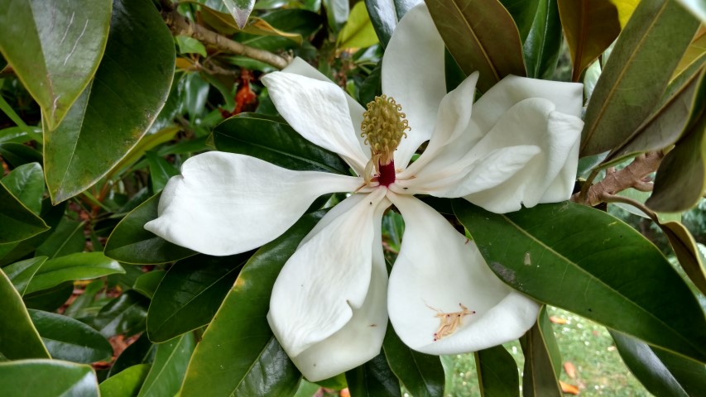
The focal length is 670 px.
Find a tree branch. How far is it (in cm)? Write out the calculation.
Position in the image: (220, 40)
Edge pixels: (162, 16), (288, 64)
Size in the image = √((288 - 162)² + (64 - 16)²) = 135 px
Physical size ≈ 9.3 cm
Depth = focal length × physical size / size in the image = 670 × 9.3 / 135 = 46.2 cm
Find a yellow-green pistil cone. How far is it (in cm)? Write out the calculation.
Position in the image: (382, 131)
Edge pixels: (368, 181), (387, 96)
Size in the image = √((387 - 368)² + (181 - 96)²) = 87 px
Physical size ≈ 4.4 cm
Depth = focal length × physical size / size in the image = 670 × 4.4 / 87 = 33.9 cm
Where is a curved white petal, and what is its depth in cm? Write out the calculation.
Position in the image: (237, 201)
Edge pixels: (145, 226), (362, 179)
Size in the image = √((362 - 145)² + (226 - 179)²) = 222 px
Physical size ≈ 10.4 cm
Depth = focal length × physical size / size in the image = 670 × 10.4 / 222 = 31.4 cm
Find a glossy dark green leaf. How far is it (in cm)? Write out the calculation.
Position in the image: (275, 143)
Edge pixels: (217, 126), (348, 168)
Size in the image = √((348 - 217)² + (168 - 126)²) = 138 px
Physical size ≈ 7.7 cm
Depth = focal length × physical size / size in the image = 670 × 7.7 / 138 = 37.4 cm
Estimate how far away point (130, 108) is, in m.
0.318
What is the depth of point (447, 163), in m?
0.342
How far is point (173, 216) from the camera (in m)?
0.296
